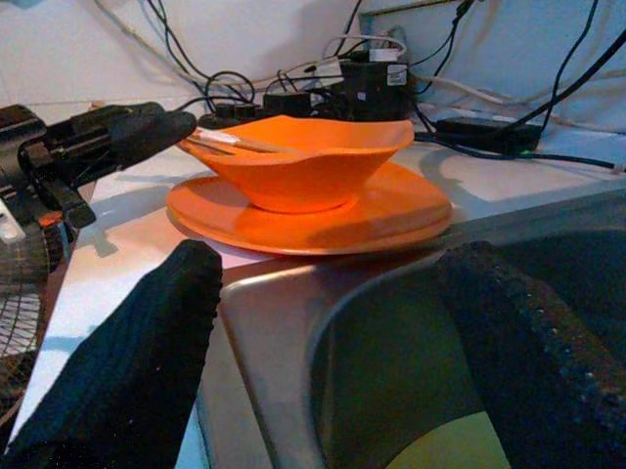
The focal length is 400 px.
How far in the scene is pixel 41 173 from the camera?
220mm

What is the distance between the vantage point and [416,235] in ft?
0.787

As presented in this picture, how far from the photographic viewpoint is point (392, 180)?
37.1cm

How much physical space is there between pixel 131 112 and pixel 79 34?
593 mm

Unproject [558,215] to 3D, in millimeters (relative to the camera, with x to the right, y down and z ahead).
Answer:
(208, -11, 327)

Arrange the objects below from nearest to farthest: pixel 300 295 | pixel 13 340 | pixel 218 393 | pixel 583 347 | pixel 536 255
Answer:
1. pixel 583 347
2. pixel 218 393
3. pixel 300 295
4. pixel 536 255
5. pixel 13 340

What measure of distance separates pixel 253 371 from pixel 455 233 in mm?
191

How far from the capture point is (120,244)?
29.4 centimetres

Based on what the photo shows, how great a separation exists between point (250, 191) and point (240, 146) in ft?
0.165

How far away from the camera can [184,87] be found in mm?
776

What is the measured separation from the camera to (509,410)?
7.2 centimetres

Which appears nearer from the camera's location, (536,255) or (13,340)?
(536,255)

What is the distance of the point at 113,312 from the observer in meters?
0.072

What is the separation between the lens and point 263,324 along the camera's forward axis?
0.202 metres

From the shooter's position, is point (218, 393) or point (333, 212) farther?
point (333, 212)

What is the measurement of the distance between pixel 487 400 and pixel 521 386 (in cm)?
1.3

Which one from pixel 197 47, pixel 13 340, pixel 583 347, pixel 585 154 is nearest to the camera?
pixel 583 347

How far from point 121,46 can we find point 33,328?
50.7cm

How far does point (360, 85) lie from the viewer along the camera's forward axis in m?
0.684

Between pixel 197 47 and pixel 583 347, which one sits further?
pixel 197 47

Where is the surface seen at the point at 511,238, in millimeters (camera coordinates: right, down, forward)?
(152, 8, 296)

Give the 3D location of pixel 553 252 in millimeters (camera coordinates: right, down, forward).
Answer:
(190, 19, 304)
